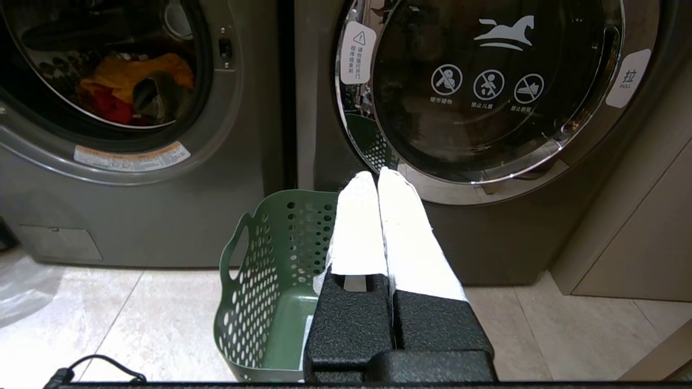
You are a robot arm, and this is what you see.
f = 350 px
Please verify whether the lens is less than 1000 millimetres from the basket @ x=259, y=281.
Yes
Hey, which is nearer the camera, the spot at pixel x=515, y=29 or the spot at pixel x=75, y=123?
spot at pixel x=515, y=29
What depth does the camera see the spot at pixel x=326, y=60 at, in millimetres? Number only.
596
Estimate the true distance between the basket @ x=259, y=281 and the spot at pixel x=515, y=29. Give it in millimetres. Number only.
650
